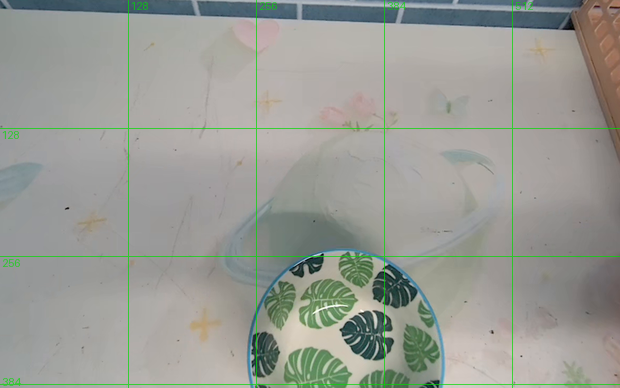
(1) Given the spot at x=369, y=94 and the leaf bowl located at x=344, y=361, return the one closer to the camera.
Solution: leaf bowl located at x=344, y=361
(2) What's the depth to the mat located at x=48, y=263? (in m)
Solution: 0.298
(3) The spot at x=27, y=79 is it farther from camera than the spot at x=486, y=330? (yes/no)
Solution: Yes.
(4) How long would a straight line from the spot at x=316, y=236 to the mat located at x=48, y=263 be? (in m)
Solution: 0.219
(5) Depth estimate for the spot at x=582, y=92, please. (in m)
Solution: 0.397
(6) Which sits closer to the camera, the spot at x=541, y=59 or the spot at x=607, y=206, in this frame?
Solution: spot at x=607, y=206
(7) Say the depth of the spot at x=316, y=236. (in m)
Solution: 0.312
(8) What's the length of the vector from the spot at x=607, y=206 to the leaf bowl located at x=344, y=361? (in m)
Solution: 0.296
